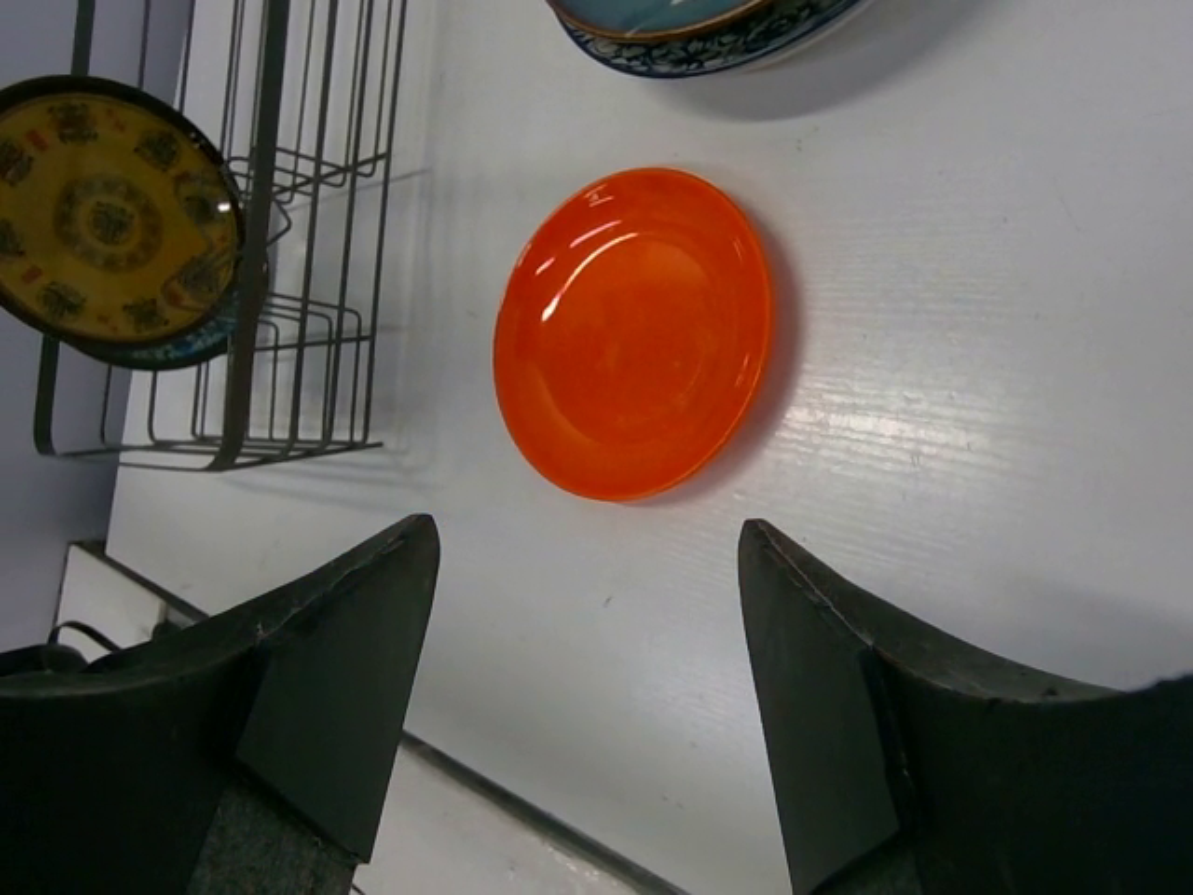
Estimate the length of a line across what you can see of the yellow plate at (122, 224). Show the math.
Physical span ≈ 14.9 cm
Opposite edges: (122, 84), (122, 344)
Span in the image = 344 - 84 = 260 px
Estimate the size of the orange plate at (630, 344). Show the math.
Physical span ≈ 14.9 cm
Opposite edges: (580, 495), (687, 174)
Span in the image = √((687 - 580)² + (495 - 174)²) = 338 px
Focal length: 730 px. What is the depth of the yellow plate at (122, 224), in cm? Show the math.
Distance from the camera = focal length · physical span / span in the image = 730 · 14.9 / 260 = 41.8 cm
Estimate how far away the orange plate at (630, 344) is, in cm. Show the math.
Distance from the camera = focal length · physical span / span in the image = 730 · 14.9 / 338 = 32.2 cm
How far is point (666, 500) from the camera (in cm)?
32.7
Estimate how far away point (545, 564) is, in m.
0.36
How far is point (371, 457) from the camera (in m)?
0.45
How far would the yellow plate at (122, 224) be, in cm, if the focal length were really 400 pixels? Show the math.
Distance from the camera = focal length · physical span / span in the image = 400 · 14.9 / 260 = 22.9 cm
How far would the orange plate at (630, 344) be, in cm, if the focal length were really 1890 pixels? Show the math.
Distance from the camera = focal length · physical span / span in the image = 1890 · 14.9 / 338 = 83.3 cm
